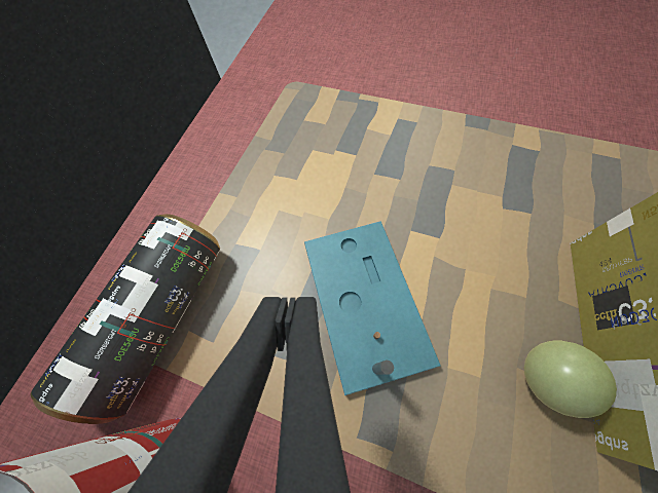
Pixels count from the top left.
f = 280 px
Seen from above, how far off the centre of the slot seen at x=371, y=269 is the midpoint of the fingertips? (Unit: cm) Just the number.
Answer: 6.9
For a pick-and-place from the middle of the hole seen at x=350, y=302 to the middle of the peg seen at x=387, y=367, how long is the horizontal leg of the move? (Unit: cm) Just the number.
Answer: 4.9
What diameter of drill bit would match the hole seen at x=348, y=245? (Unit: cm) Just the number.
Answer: 1.3
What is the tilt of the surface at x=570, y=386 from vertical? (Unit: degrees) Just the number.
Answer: 54
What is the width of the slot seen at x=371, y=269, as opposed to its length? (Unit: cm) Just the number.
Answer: 0.8
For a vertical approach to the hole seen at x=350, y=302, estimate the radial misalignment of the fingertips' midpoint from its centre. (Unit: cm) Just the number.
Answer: 3.8
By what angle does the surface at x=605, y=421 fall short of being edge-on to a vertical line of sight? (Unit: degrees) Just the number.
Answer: 0
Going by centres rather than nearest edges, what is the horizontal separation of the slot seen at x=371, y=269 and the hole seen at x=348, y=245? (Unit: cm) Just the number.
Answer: 2.8
